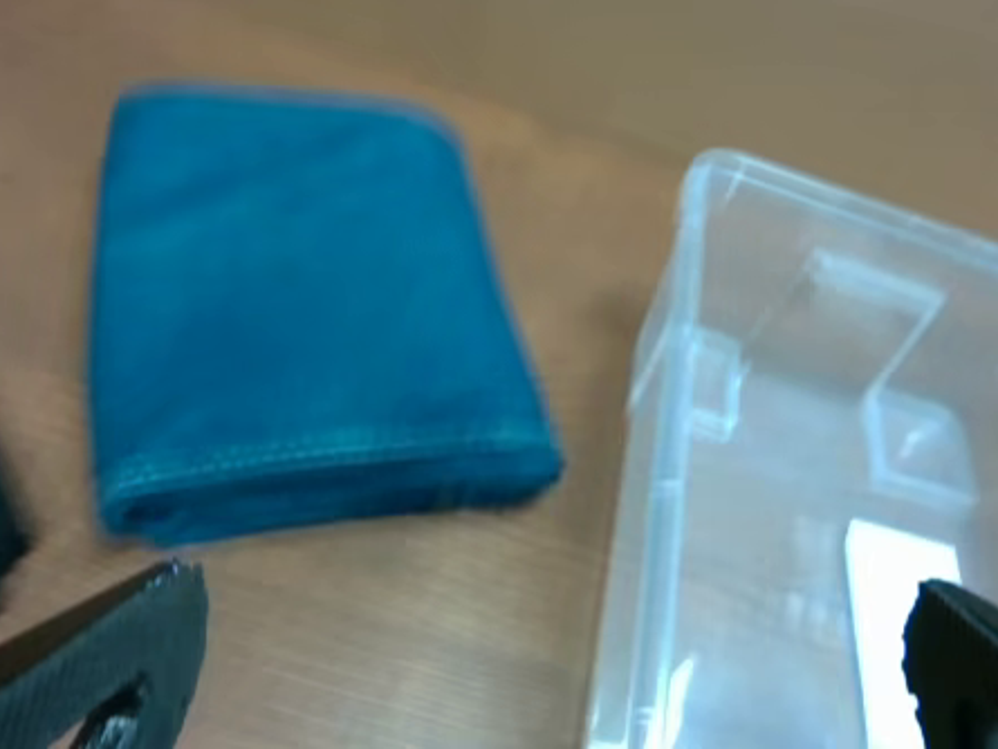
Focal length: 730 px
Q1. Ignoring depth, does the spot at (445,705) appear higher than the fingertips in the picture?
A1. No.

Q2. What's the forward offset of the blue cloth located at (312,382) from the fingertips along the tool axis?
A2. The blue cloth located at (312,382): 23.3 cm.

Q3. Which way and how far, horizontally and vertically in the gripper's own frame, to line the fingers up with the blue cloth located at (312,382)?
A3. Move 11.4 cm left and 9.6 cm down.

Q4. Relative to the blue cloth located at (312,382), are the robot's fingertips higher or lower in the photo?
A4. The robot's fingertips are lower in the photo.

